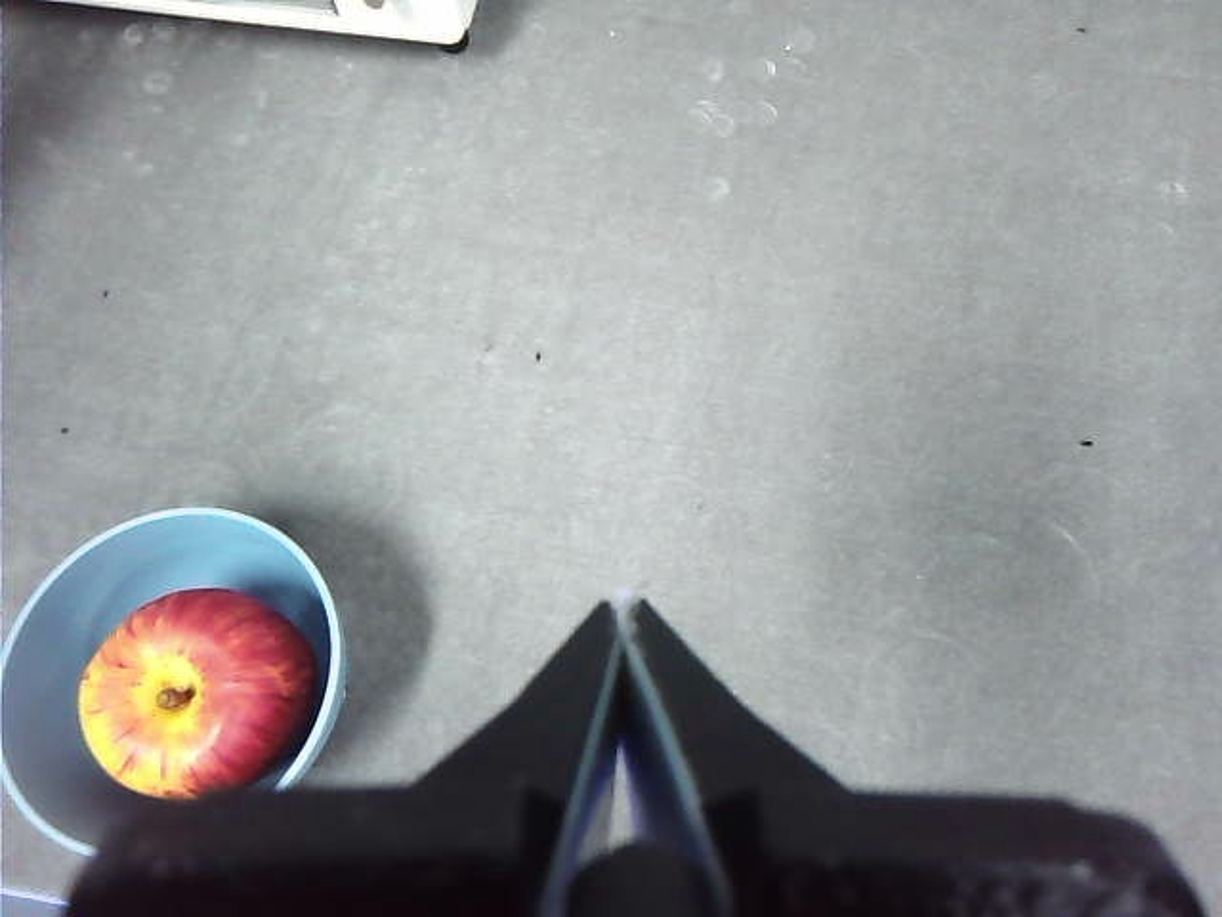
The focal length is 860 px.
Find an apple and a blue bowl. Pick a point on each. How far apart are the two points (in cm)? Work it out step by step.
Apple: pixel (197, 692), depth ≈ 29.6 cm
Blue bowl: pixel (155, 554), depth ≈ 34.1 cm
Offset across the image ≈ 5.7 cm
Depth offset = 34.1 - 29.6 = 4.5 cm
Total distance = √(offset across the image² + depth offset²) = √(5.7² + 4.5²) = 7.3 cm
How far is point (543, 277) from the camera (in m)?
0.42
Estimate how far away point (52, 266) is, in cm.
42.5
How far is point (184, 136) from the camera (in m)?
0.45
